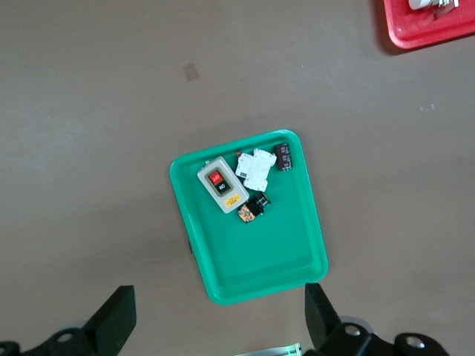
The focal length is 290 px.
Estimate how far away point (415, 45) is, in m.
0.54
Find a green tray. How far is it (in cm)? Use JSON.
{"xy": [272, 254], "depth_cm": 62.1}
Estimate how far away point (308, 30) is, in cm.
54.1
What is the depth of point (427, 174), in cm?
59.8
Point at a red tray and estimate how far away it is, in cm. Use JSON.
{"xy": [411, 27], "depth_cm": 54.2}
